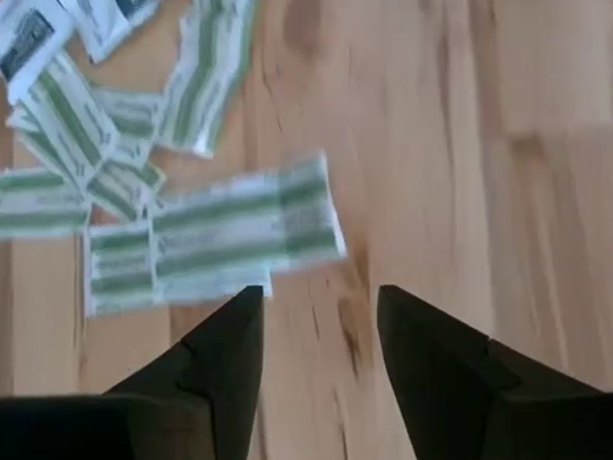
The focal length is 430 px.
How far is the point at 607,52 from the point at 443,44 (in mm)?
55

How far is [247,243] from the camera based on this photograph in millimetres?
180

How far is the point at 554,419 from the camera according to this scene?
0.048m

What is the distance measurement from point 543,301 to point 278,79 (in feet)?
0.440

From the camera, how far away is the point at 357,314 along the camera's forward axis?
0.559 feet

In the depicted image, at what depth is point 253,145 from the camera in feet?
0.599

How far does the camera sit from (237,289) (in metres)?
0.180

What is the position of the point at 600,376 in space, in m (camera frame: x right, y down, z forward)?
(0.101, 0.051, 0.152)

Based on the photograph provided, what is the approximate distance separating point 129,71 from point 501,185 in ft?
0.556

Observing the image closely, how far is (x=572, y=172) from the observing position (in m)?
0.156

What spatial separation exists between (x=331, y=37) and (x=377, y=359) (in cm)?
13.2

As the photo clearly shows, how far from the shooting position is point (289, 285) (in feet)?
0.579

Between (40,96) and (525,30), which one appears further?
(40,96)

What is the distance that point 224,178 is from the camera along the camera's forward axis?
0.184m

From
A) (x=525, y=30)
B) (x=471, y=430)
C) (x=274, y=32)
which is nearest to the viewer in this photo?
(x=471, y=430)

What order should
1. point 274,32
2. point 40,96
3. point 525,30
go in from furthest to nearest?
point 40,96, point 274,32, point 525,30

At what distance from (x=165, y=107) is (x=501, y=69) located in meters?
0.140

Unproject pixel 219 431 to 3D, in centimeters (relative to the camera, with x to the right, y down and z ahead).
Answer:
(-1.3, 3.0, 6.2)

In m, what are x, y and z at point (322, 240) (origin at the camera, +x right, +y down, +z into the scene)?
(0.006, 0.004, 0.174)

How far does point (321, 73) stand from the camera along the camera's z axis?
7.00 inches

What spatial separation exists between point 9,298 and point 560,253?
0.249 meters

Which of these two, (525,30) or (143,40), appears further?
(143,40)

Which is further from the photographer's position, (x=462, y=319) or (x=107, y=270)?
(x=107, y=270)
